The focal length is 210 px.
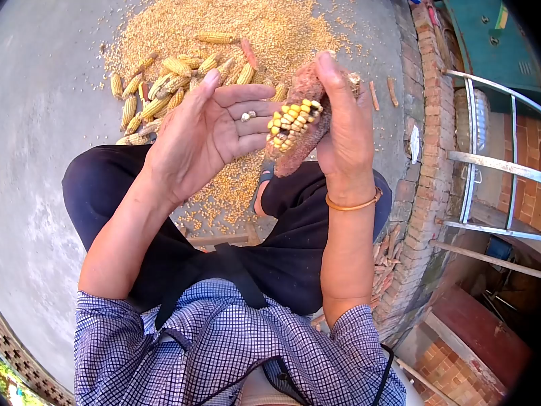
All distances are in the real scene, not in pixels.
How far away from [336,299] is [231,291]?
17.5 cm

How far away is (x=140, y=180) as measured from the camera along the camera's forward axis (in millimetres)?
164

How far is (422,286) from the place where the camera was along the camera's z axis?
107.3cm

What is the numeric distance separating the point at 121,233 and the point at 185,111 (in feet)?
0.455

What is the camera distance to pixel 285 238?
0.372m

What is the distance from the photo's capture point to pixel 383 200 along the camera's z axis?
0.285 m

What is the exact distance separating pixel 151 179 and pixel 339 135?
169 mm

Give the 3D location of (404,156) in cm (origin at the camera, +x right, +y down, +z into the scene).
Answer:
(67.9, -22.7, 87.0)

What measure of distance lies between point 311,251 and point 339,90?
0.272 meters

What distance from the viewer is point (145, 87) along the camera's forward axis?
20.22 inches

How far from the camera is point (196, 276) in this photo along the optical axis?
34.8 centimetres

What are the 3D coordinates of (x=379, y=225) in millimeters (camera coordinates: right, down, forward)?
(177, 37, 303)

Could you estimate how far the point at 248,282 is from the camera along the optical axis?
0.344m

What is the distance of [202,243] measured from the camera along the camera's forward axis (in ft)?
2.097

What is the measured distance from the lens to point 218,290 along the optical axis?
32.0 cm

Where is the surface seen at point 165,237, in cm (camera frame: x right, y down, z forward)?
(-19.3, 6.6, 34.8)

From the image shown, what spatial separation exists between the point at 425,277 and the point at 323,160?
4.550 ft

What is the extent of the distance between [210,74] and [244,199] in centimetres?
60.6
